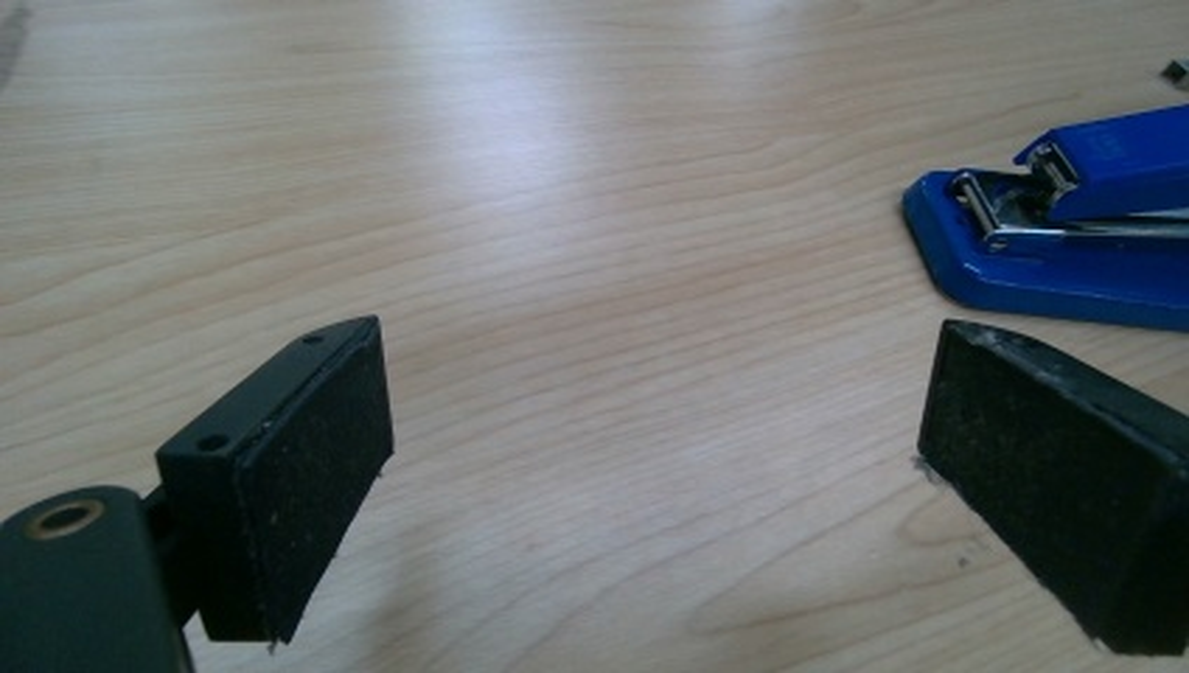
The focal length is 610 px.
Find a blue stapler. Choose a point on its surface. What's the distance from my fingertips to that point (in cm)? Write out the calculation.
Where the fingertips would meet: at (649, 347), depth ≈ 11.2 cm
Blue stapler: at (1055, 239), depth ≈ 16.4 cm
Ahead = object depth − fingertip depth = 16.4 − 11.2 = 5.2 cm
Right of the fingertips ≈ 11.5 cm
Down from the fingertips ≈ -2.8 cm
Straight-line distance = √(ahead² + right² + down²) = √(5.2² + 11.5² + (-2.8)²) = 12.9 cm
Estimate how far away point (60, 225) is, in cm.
15.5
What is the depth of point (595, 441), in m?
0.132
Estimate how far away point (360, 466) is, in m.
0.084
